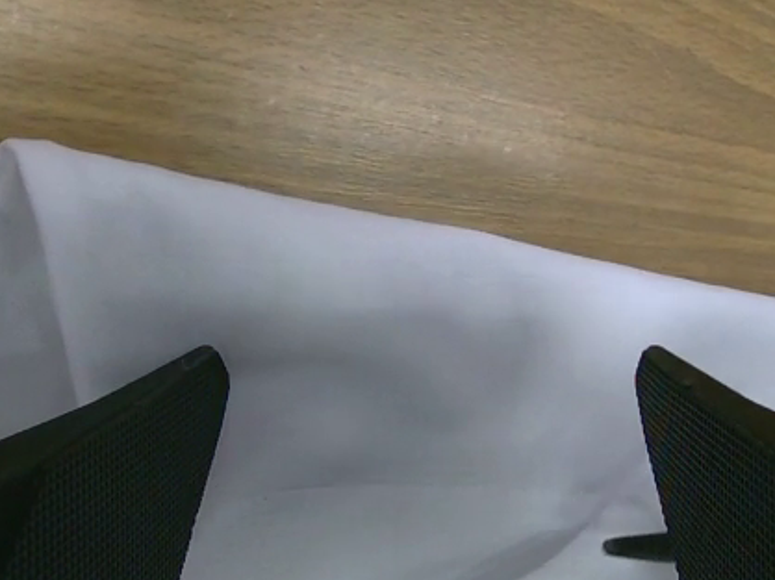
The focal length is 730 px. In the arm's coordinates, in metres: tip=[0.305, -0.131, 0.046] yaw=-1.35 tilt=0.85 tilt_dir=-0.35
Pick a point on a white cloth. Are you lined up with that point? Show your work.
White cloth: pixel (429, 466)
Where the gripper would land if it went straight down: (380, 338)
Gap right in the image: about 0.015 m
Gap up in the image: about -0.038 m
Image right, in the arm's axes = (cos(yaw), sin(yaw)) = (cos(-1.35), sin(-1.35)) = (0.219, -0.976)
Image up, in the arm's axes = (-sin(yaw), cos(yaw)) = (0.976, 0.219)
Move = gap right * image right + gap up * image up = 0.015 * (0.219, -0.976) + (-0.038) * (0.976, 0.219) = (-0.034, -0.023) m
Target = tip + move = (0.305, -0.131) + (-0.034, -0.023) = (0.271, -0.154) m
Distance to move = sqrt((-0.034)^2 + (-0.023)^2) = 0.041 m
Lined up (within 0.02 m)? 0.041 >= 0.02, so no
